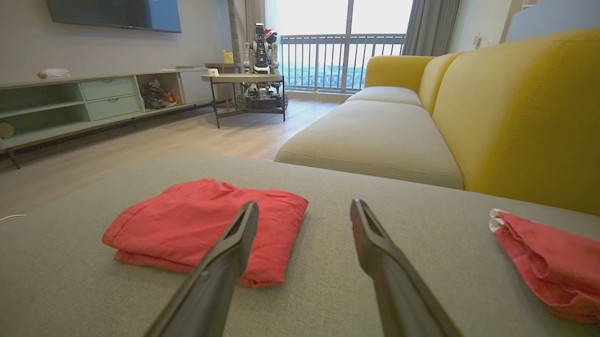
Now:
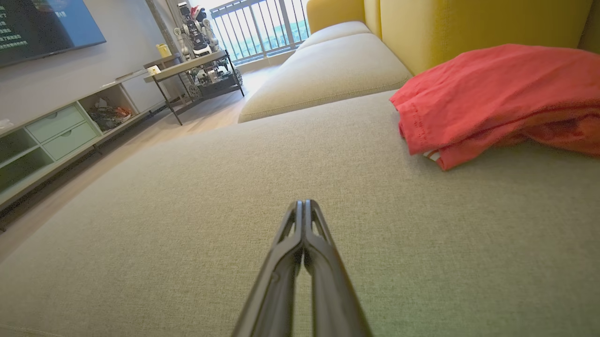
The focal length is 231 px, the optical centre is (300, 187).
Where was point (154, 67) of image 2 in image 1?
[215, 70]
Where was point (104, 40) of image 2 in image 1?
[179, 31]
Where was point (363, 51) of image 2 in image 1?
[414, 127]
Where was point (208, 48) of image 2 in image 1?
[267, 69]
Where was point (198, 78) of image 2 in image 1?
[248, 90]
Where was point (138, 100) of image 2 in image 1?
[188, 92]
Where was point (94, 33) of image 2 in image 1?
[174, 22]
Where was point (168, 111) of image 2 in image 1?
[211, 109]
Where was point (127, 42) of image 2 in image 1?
[199, 39]
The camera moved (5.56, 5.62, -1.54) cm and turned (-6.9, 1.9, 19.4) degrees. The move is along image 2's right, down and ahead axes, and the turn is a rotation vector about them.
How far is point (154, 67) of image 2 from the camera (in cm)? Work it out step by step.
Same point in image 1: (215, 70)
Lens distortion: small
Corrected for the turn = (215, 70) rotated by (6.9, -1.9, -19.4) degrees = (159, 71)
Parallax in x = 159 - 154 = 5 px, too small to triangulate
Depth by eye ≈ 199.1 cm
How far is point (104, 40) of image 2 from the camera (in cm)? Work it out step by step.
Same point in image 1: (179, 31)
Lens distortion: too large to triangulate
Depth by eye ≈ 232.6 cm
